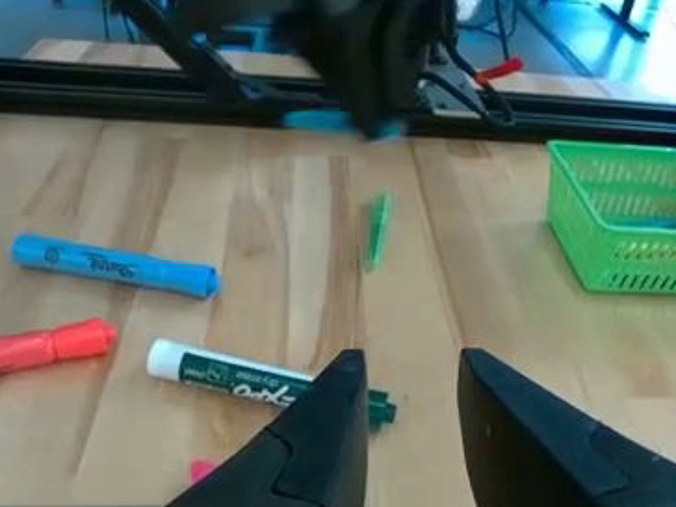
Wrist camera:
Quick check: is the green cap seen at column 381, row 411 more than 9 centimeters away from the fingertips on the gripper, as the crow flies? Write 1 for yes and 0 for no. -> 1
To get the green cap seen at column 381, row 411 to the slim green marker seen at column 379, row 233, which way does it have to go in the frame: down or up? -> up
The slim green marker seen at column 379, row 233 is staying where it is; to get the green cap seen at column 381, row 411 there, must it go farther from the camera or closer to it? -> farther
